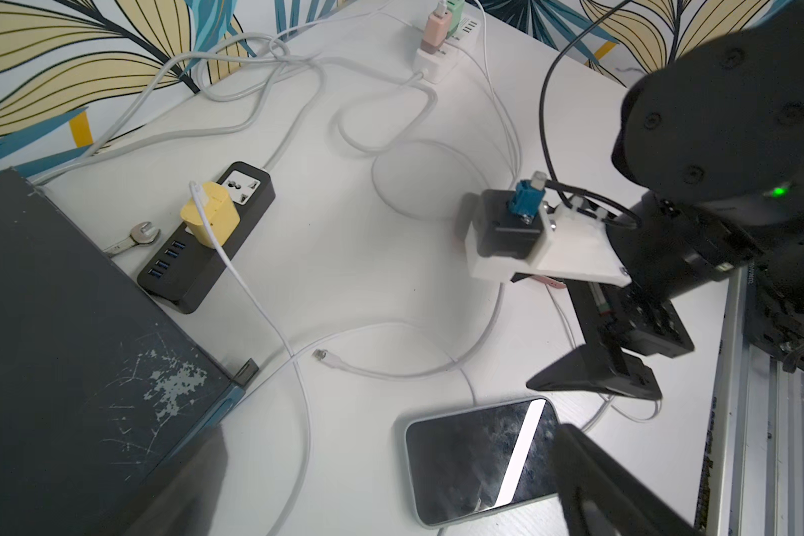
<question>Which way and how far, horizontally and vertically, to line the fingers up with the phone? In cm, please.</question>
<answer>7.7 cm to the right; 19.3 cm down.</answer>
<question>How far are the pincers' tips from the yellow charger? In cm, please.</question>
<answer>27.9 cm.</answer>
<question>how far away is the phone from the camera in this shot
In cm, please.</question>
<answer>29.1 cm.</answer>
